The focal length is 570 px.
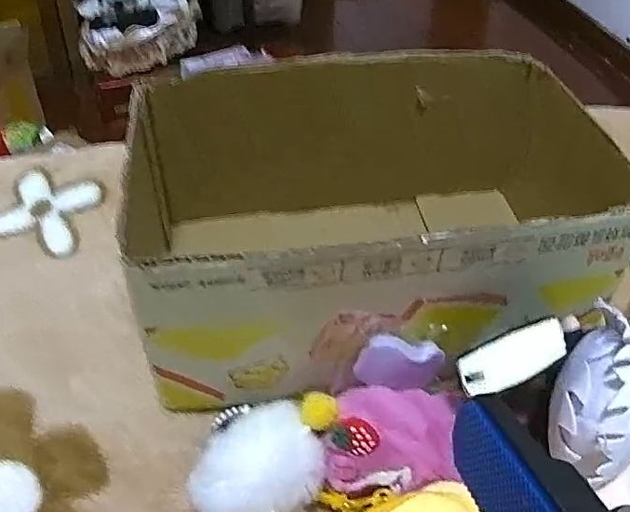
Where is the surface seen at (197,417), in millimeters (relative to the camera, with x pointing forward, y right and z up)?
(280, -58, -82)

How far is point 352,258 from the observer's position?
217 mm

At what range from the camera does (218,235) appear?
36.6 cm

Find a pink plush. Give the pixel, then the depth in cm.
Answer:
(394, 437), 23.3 cm

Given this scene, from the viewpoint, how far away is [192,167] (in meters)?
0.34

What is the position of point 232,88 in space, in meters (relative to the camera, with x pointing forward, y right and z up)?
(0.311, -0.045, 0.094)

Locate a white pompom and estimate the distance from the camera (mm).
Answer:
[252,465], 217 mm

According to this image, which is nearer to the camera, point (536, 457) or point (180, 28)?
point (536, 457)

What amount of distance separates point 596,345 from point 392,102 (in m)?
0.19

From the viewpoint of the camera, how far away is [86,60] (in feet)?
3.81

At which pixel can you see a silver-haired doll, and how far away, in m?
[603, 405], 0.194 m

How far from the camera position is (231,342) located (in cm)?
24.4

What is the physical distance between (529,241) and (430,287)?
1.84 inches

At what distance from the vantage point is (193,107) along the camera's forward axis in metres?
0.31

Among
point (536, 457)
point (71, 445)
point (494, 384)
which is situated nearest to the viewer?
point (536, 457)

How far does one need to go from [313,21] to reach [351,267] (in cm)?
158.4

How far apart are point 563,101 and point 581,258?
109 mm

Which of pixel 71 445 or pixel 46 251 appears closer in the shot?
pixel 71 445

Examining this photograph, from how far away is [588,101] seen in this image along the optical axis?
1460mm

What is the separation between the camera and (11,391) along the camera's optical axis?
278 mm
